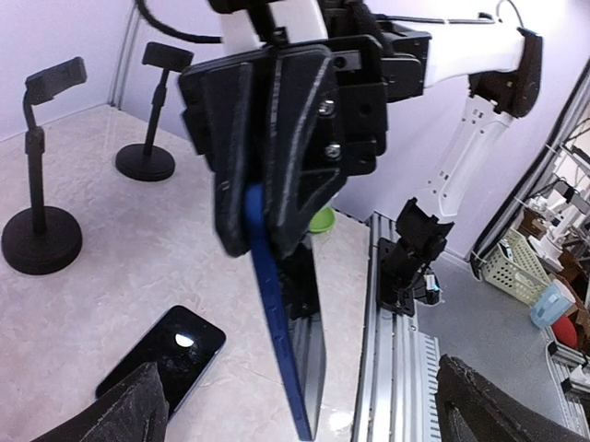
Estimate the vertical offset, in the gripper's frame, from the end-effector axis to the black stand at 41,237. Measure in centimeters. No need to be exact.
down 7 cm
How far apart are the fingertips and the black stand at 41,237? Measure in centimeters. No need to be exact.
roughly 38 cm
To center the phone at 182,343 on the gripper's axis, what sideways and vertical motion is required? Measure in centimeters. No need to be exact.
left 12 cm, then down 16 cm
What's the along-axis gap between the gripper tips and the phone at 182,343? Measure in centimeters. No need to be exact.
roughly 16 cm
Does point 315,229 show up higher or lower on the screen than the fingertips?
higher
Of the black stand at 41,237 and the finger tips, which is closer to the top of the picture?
the black stand at 41,237
